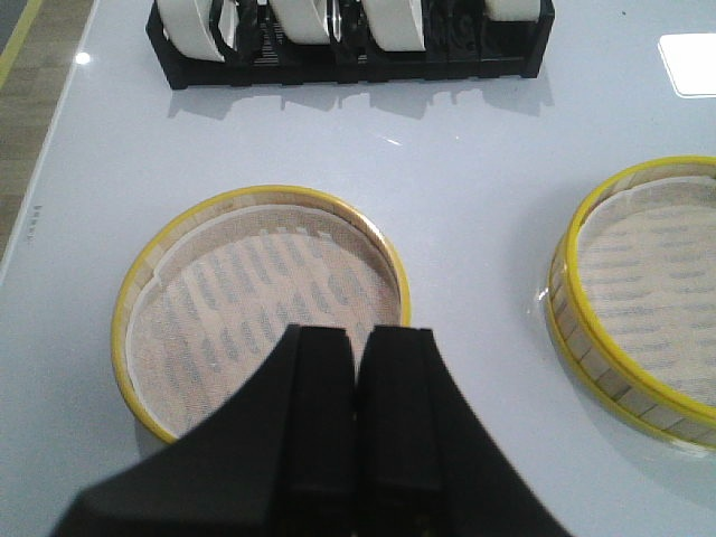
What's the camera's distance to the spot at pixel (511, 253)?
About 48.5 cm
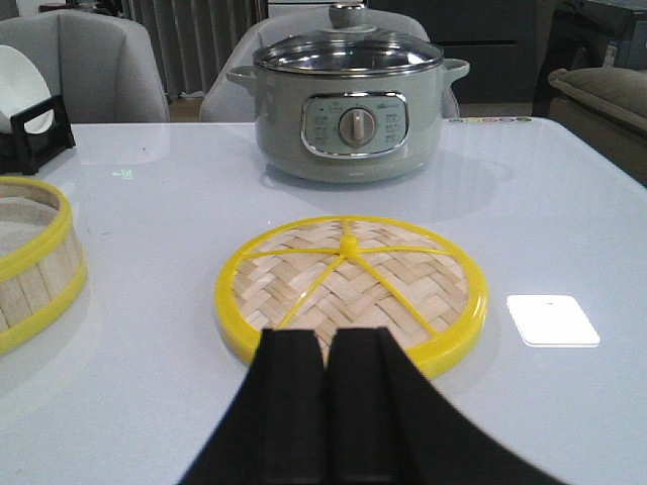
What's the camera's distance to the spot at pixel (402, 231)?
About 46.5 cm
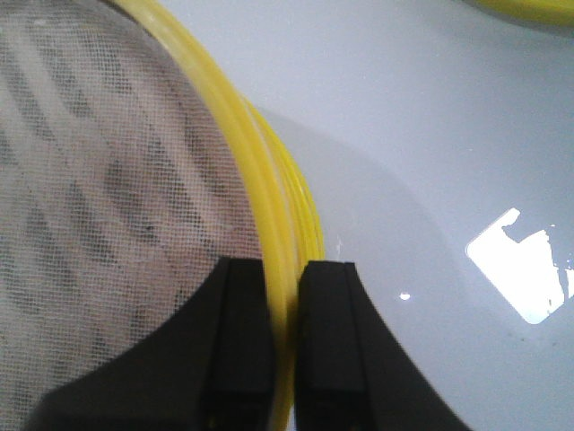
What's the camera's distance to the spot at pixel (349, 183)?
About 22.6 cm
